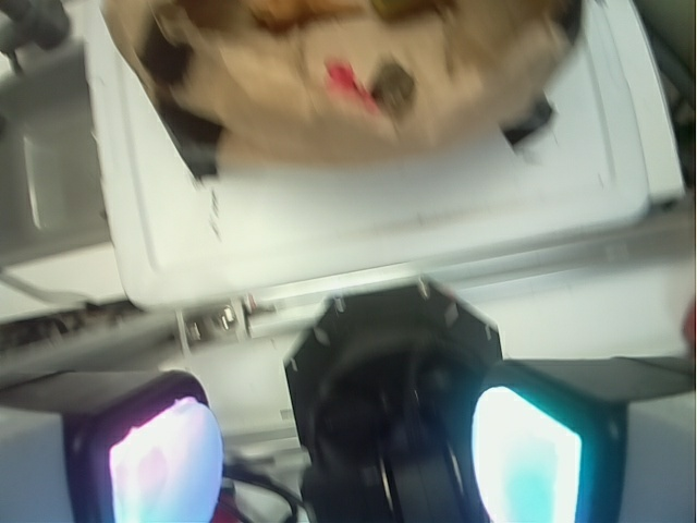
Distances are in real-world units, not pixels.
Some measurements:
**The spot at [142, 131] is how far from the spot at [14, 73]?**
The spot at [142, 131] lies at a distance from the spot at [14, 73] of about 16.9 cm.

**Where along the depth axis is the spot at [27, 76], counting from the camera?**
The depth of the spot at [27, 76] is 30.2 cm.

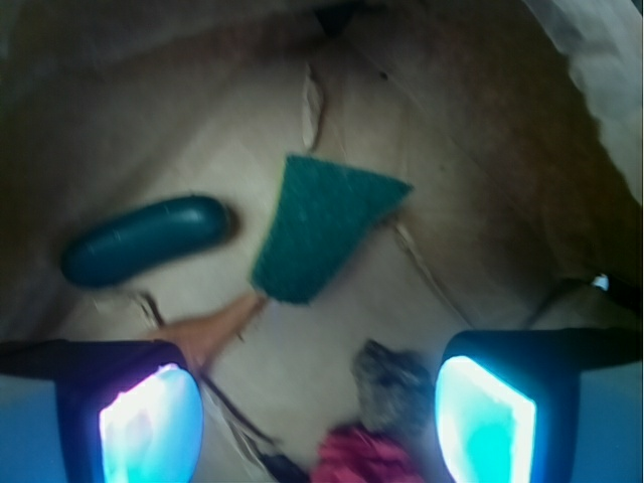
**The spot at [51, 130] is how far from the spot at [378, 407]?**
The spot at [51, 130] lies at a distance from the spot at [378, 407] of about 15.4 cm.

**Where along the depth axis is the spot at [104, 266], counting from the camera?**
The depth of the spot at [104, 266] is 12.8 cm.

